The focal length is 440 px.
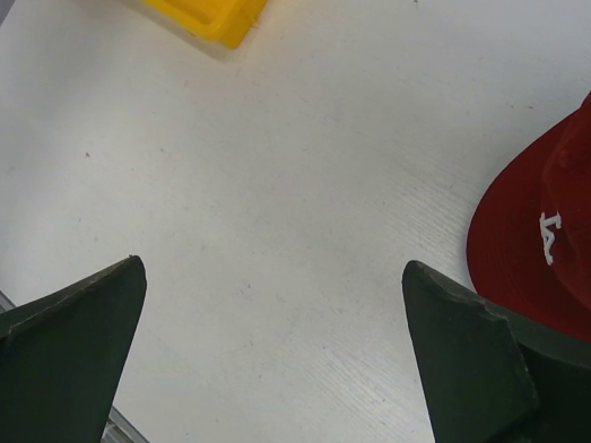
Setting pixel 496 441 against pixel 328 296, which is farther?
pixel 328 296

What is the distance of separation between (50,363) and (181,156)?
425mm

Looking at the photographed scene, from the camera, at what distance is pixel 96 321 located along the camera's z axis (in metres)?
0.113

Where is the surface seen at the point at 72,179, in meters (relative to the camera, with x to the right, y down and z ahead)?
(-0.275, -0.052, 0.541)

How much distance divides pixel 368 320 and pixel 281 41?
1.001 ft

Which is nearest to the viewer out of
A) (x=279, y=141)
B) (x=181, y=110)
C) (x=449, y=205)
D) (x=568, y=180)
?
(x=568, y=180)

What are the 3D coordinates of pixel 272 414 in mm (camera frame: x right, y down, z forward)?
(-22, 188, 431)

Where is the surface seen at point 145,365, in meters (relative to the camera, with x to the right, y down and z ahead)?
(-0.164, 0.157, 0.480)

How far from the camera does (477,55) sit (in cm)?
41.3

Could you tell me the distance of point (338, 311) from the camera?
0.424 metres

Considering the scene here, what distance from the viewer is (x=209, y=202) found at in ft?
1.574

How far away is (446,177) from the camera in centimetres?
40.9

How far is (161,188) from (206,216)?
68 mm

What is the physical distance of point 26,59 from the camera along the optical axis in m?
0.590

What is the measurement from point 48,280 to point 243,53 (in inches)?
14.15

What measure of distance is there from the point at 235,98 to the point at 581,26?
0.335m

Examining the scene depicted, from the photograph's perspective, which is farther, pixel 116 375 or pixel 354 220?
pixel 354 220

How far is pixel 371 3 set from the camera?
45.1 cm

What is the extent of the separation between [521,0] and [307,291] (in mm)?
337

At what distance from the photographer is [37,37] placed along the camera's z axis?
58.8cm

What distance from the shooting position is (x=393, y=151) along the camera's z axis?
0.426 metres

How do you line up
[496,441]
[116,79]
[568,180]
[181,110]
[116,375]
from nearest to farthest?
1. [496,441]
2. [116,375]
3. [568,180]
4. [181,110]
5. [116,79]

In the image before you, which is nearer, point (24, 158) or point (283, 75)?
point (283, 75)
